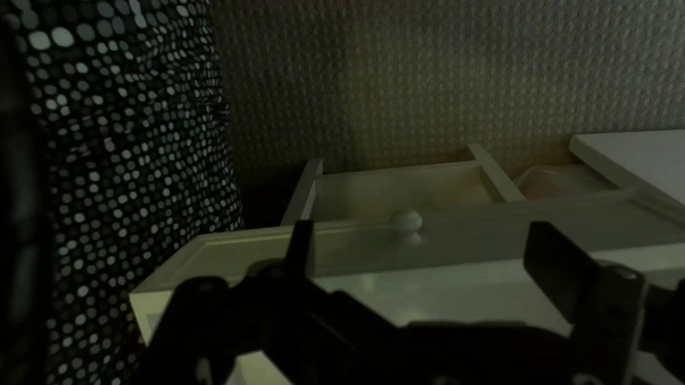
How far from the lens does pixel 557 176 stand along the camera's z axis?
0.72 meters

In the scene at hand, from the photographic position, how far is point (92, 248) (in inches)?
8.30

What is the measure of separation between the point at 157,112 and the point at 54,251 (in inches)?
3.63

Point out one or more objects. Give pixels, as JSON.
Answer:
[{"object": "small round knob", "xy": [405, 220]}]

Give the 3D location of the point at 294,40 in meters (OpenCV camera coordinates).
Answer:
(-0.095, -0.289, 0.737)

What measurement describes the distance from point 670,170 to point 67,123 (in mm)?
718

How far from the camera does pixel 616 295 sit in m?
0.10

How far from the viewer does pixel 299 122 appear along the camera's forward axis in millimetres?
802

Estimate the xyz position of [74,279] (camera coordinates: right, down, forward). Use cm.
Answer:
(-14.1, 4.5, 20.5)

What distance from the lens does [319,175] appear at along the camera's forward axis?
77.7 centimetres

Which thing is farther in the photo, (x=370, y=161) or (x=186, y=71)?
(x=370, y=161)

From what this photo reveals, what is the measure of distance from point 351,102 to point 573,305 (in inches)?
26.96

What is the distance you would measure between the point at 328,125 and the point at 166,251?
1.917 ft

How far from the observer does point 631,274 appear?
114 millimetres

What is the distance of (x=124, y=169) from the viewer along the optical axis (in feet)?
0.72

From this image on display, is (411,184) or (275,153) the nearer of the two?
(411,184)

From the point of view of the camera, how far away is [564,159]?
785 mm

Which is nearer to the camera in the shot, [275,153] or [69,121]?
[69,121]
